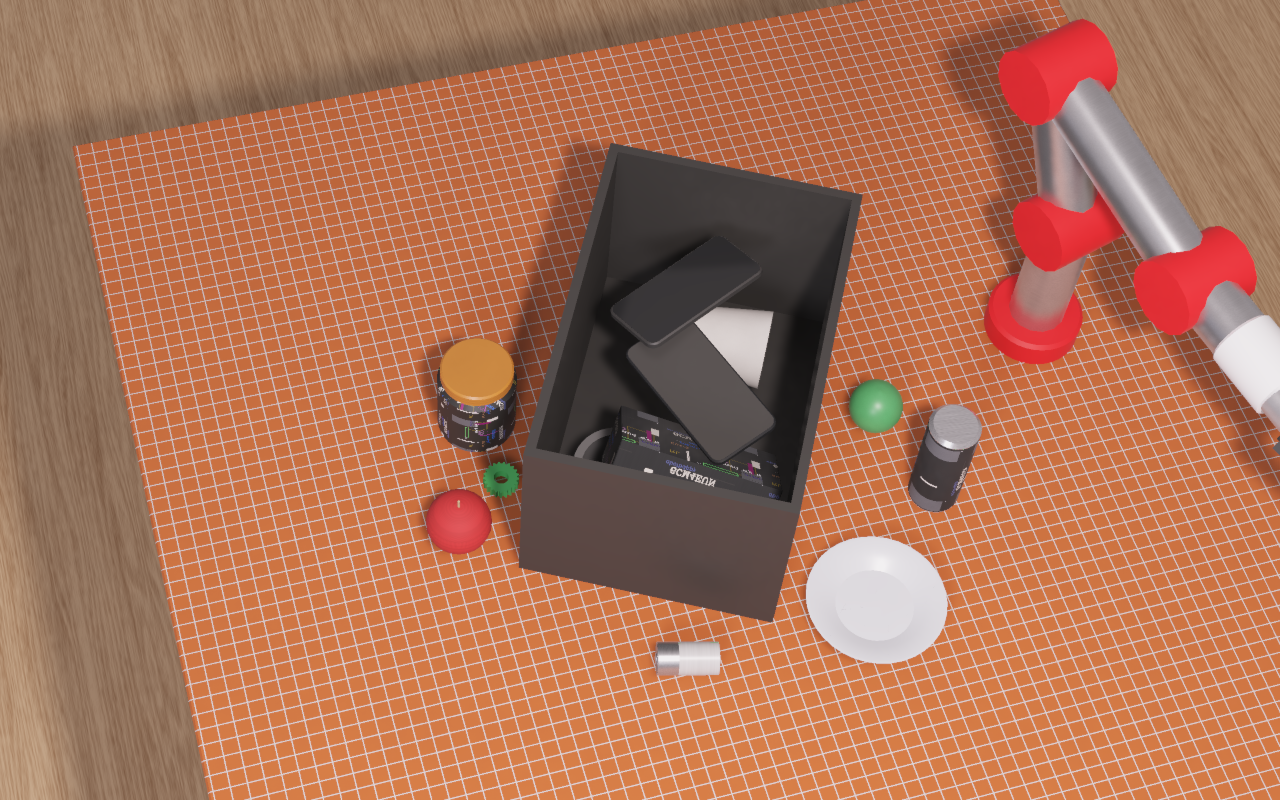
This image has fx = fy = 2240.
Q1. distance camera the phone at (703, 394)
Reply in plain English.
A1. It's roughly 7.2 feet from the lens.

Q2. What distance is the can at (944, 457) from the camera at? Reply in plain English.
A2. Roughly 7.3 feet.

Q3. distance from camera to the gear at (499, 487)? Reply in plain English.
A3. It's roughly 7.5 feet from the lens.

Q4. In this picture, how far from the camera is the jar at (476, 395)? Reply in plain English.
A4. It's 7.3 feet away.

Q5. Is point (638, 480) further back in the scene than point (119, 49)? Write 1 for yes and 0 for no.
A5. 0

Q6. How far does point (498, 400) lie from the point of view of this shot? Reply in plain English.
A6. 7.4 feet, roughly.

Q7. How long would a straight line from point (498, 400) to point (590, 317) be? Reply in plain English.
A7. Best guess: 0.5 feet.

